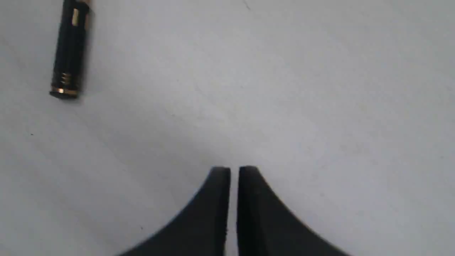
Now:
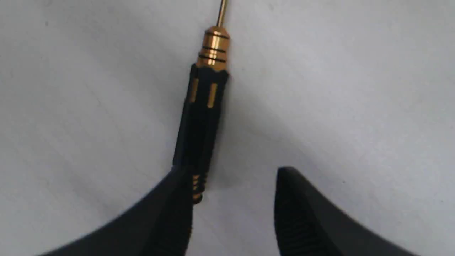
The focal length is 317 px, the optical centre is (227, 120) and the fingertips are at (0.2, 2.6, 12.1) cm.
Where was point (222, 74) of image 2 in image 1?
[83, 4]
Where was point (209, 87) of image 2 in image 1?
[73, 10]
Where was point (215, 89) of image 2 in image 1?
[77, 12]
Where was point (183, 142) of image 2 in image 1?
[62, 48]
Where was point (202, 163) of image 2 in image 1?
[74, 65]
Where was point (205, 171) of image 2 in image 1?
[77, 74]
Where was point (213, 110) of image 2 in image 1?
[77, 27]
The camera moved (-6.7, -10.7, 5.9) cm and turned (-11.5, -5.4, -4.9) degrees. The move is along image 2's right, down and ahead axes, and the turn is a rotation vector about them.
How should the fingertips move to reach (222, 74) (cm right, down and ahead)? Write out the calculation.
Same point in image 1: (83, 4)
Lens distortion: small
Without the rotation = (83, 4) rotated by (11.5, 5.4, 4.9) degrees = (119, -81)
Parallax in y = -81 - 74 = -155 px
Pixels from centre = -81 - 120 = -201 px
Depth = (focal length × move down - pixels from centre × move ahead) / parallax = (317 × (-10.7) - (-201) × 5.9) / (-155) = (-3391.9 - (-1185.9)) / (-155) = -2206 / (-155) = 14.2 cm
Right of the camera = (x - centre x) × depth / focal length = (222 - 227) × 14.2 / 317 = -0.2 cm
Down from the camera = (y - centre y) × depth / focal length = (74 - 120) × 14.2 / 317 = -2.1 cm
From the fingertips = (right, down, depth) - fingertips = (-0.2, -2.1, 14.2) - (0.2, 2.6, 12.1) = (-0.4, -4.7, 2.1) cm
Is that point where the fingertips would close? no
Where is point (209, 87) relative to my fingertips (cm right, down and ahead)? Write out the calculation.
Same point in image 1: (73, 10)
Lens distortion: small
Without the rotation = (73, 10) rotated by (11.5, 5.4, 4.9) degrees = (108, -74)
Parallax in y = -74 - 87 = -161 px
Pixels from centre = -74 - 120 = -194 px
Depth = (focal length × move down - pixels from centre × move ahead) / parallax = (317 × (-10.7) - (-194) × 5.9) / (-161) = (-3391.9 - (-1144.6)) / (-161) = -2247.3 / (-161) = 14.0 cm
Right of the camera = (x - centre x) × depth / focal length = (209 - 227) × 14.0 / 317 = -0.8 cm
Down from the camera = (y - centre y) × depth / focal length = (87 - 120) × 14.0 / 317 = -1.5 cm
From the fingertips = (right, down, depth) - fingertips = (-0.8, -1.5, 14.0) - (0.2, 2.6, 12.1) = (-1.0, -4.1, 1.9) cm
Is that point where the fingertips would close? no
